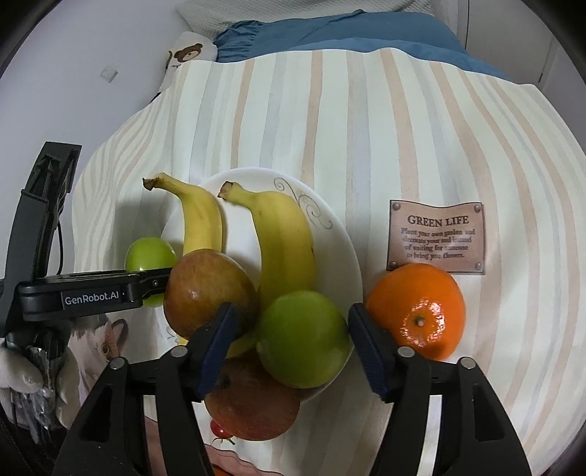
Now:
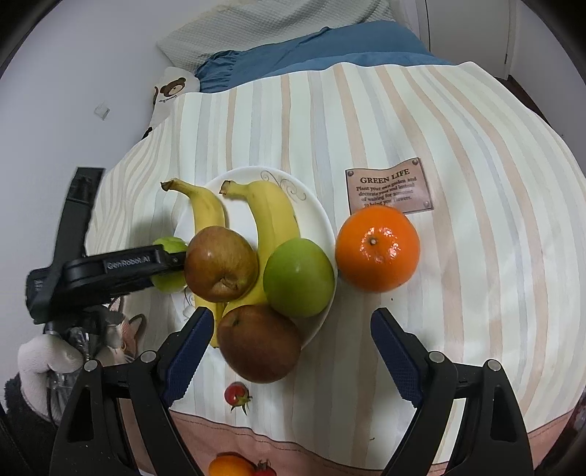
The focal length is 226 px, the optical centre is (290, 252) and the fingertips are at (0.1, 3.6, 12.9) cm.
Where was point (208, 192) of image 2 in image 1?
[204, 193]
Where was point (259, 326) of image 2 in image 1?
[252, 389]
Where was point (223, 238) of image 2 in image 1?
[215, 277]
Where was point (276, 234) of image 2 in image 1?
[285, 267]
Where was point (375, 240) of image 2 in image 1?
[422, 320]
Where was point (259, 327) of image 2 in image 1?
[251, 390]
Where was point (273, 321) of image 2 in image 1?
[268, 384]
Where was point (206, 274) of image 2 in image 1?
[189, 318]
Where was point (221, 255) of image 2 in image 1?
[210, 299]
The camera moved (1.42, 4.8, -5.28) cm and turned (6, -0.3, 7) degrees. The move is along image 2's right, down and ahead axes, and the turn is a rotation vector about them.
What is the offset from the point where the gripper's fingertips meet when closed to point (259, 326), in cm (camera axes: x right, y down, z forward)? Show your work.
Same point in image 1: (252, 389)
Lens distortion: too large to triangulate
Depth ≈ 16.5 cm
Right of the camera ≈ -2.4 cm
Down from the camera ≈ 5.7 cm
From the fingertips = (right, down, depth) − fingertips = (-2.4, 5.7, 16.5) − (0.1, 3.6, 12.9) = (-2.5, 2.1, 3.6) cm
Is that point where the fingertips would close? no
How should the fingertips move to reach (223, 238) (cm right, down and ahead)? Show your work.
Same point in image 1: (215, 277)
Lens distortion: small
Without the rotation = (215, 277) rotated by (-6, 0.3, -7) degrees = (220, 310)
Parallax in y = 310 − 238 = 72 px
Pixels from centre = 310 − 252 = 58 px
Depth = (focal length × move down − pixels from centre × move ahead) / parallax = (226 × 4.8 − 58 × (-5.28)) / 72 = (1084.8 − (-306.24)) / 72 = 1391.04 / 72 = 19.3 cm
Right of the camera ≈ -5.9 cm
Down from the camera ≈ -1.2 cm
From the fingertips = (right, down, depth) − fingertips = (-5.9, -1.2, 19.3) − (0.1, 3.6, 12.9) = (-6.0, -4.8, 6.4) cm
Is that point where the fingertips would close? no
